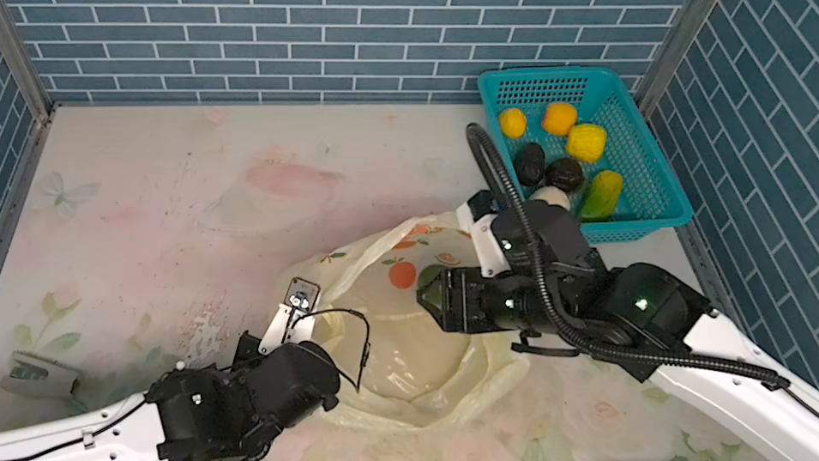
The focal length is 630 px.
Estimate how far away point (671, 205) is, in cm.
100.1
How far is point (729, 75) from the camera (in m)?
1.02
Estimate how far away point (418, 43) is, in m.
1.17
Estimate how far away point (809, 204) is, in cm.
85.1
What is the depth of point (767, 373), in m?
0.44
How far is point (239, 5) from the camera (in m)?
1.10
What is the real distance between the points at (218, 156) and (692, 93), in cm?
86.8
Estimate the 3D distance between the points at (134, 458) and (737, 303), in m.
0.97
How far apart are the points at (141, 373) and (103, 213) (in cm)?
30.6
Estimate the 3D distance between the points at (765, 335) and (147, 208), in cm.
98.9
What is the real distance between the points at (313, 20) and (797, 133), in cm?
75.1
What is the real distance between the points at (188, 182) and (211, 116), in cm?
16.4
